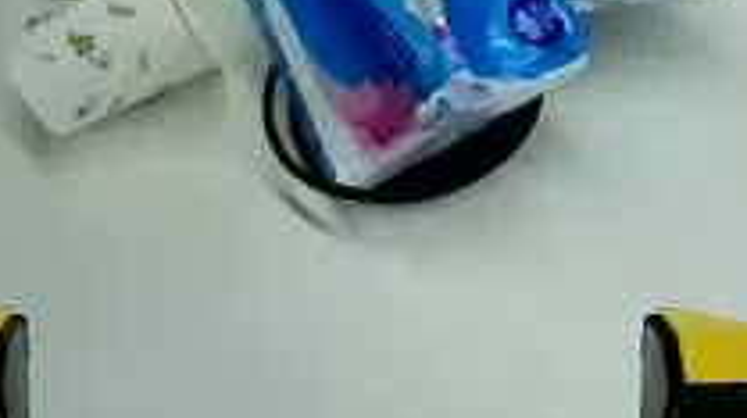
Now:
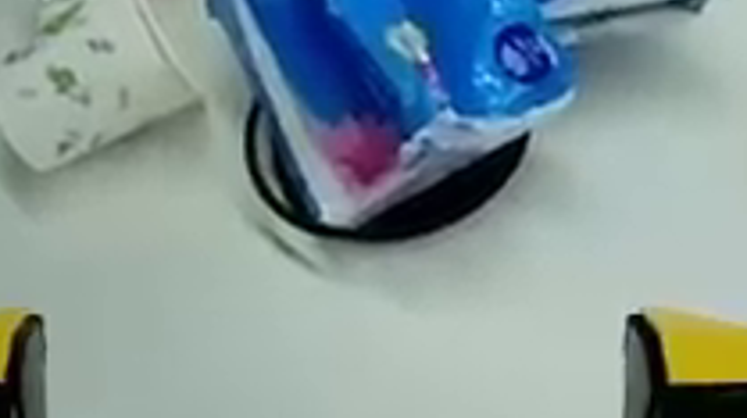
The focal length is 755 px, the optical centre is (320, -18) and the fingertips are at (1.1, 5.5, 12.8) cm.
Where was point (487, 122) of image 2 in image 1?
[501, 84]
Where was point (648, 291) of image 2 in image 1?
[662, 281]
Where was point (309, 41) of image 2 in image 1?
[327, 6]
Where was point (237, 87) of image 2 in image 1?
[255, 52]
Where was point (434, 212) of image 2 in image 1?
[449, 174]
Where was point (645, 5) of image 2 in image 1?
out of view
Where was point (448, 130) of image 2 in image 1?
[463, 91]
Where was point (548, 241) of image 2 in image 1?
[562, 203]
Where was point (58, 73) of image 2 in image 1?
[78, 38]
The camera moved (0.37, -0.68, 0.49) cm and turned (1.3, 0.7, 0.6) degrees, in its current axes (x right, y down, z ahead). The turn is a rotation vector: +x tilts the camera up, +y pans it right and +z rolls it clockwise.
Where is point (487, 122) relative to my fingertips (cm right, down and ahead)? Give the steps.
Same point in image 1: (501, 84)
Lens distortion: small
Without the rotation = (501, 84) rotated by (-1.3, -0.7, -0.6) degrees = (493, 99)
Shift in y = 99 - 122 = -23 px
Pixels from centre = 99 - (-18) = 117 px
Depth = (focal length × move down - pixels from centre × move ahead) / shift = (755 × (-0.68) - 117 × 0.49) / (-23) = (-513.4 - 57.33) / (-23) = -570.73 / (-23) = 24.8 cm
Right of the camera ≈ 5.6 cm
Down from the camera ≈ 4.8 cm
Offset = (right, down, depth) - fingertips = (5.6, 4.8, 24.8) - (1.1, 5.5, 12.8) = (4.5, -0.7, 12.0) cm
If I closed now, would that point be between the fingertips? no
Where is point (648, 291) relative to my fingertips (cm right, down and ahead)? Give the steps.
Same point in image 1: (662, 281)
Lens distortion: too large to triangulate
Depth ≈ 22.3 cm
Right of the camera ≈ 11.1 cm
Down from the camera ≈ 10.5 cm
Offset = (right, down, depth) - fingertips = (11.1, 10.5, 22.3) - (1.1, 5.5, 12.8) = (10.0, 5.0, 9.5) cm
If I closed now, would that point be between the fingertips? no
